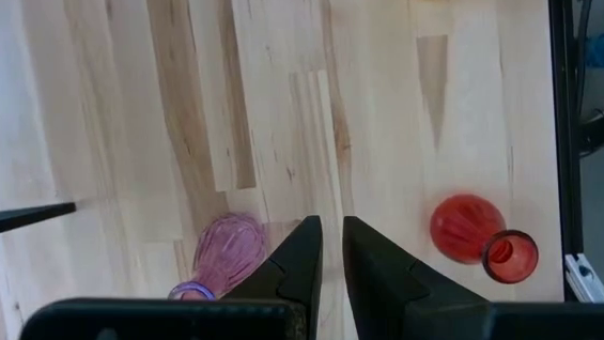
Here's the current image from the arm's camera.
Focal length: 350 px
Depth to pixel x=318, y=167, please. 14.5 inches
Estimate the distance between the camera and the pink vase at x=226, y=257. 14.4 inches
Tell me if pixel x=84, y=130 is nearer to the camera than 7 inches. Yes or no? no
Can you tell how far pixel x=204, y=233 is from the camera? 14.9 inches
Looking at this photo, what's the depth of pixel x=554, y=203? 14.3 inches
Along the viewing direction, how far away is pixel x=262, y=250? 14.8 inches
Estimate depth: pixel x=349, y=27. 13.9 inches
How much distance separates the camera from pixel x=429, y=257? 14.7 inches
